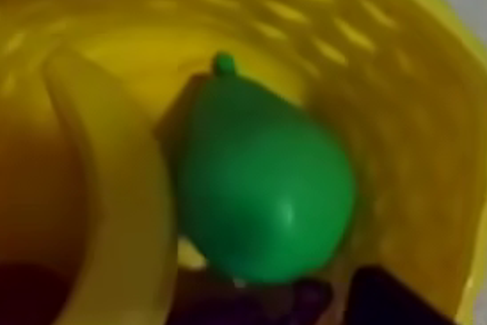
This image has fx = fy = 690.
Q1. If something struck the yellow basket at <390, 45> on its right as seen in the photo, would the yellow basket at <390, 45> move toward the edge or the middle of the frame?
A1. The middle

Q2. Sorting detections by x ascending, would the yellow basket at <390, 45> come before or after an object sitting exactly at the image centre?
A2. After

